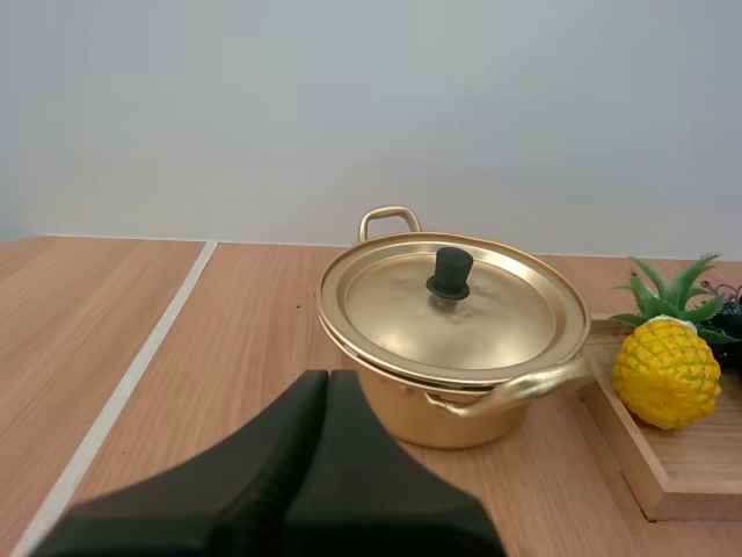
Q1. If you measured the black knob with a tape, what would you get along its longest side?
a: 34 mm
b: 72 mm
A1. a

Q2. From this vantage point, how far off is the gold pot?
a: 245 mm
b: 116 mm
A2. a

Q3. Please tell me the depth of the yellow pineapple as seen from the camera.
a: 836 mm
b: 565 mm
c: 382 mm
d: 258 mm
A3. d

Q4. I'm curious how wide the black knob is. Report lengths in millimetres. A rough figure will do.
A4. 20 mm.

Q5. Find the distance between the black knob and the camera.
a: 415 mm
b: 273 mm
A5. b

